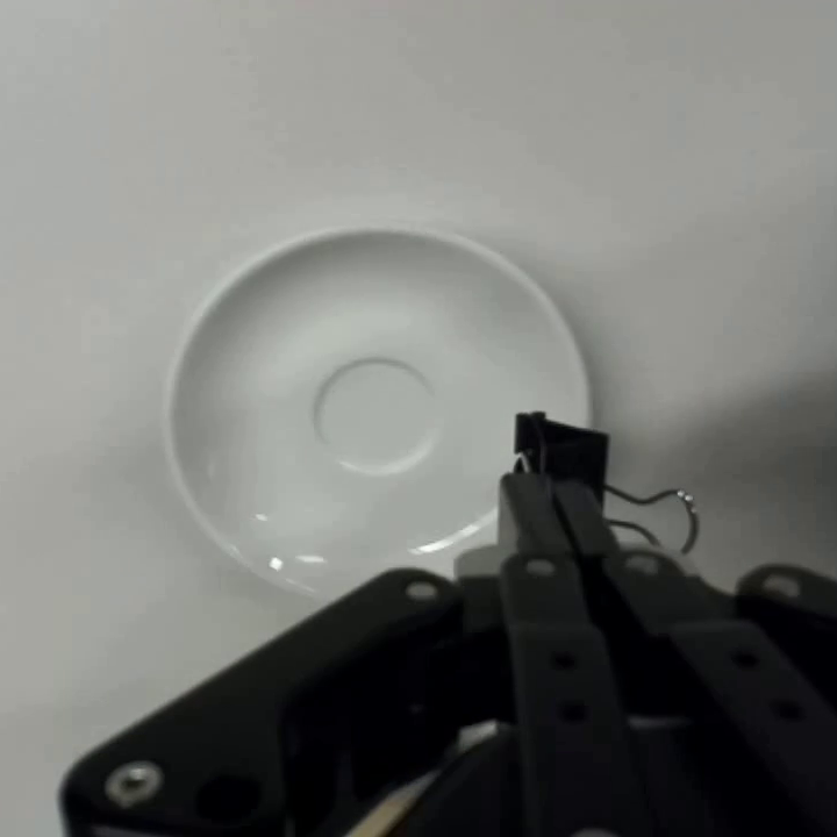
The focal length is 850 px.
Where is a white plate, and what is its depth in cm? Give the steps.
Position in the image: (377, 292)
Edge pixels: (232, 557), (492, 253)
Apparent size = √((492 − 232)² + (557 − 253)²) = 400 px
Real size ≈ 11.5 cm
Distance from the camera = focal length × real size ÷ apparent size = 850 × 11.5 ÷ 400 = 24.4 cm
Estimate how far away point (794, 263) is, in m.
0.235
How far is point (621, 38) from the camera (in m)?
0.210
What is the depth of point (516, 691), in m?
0.093
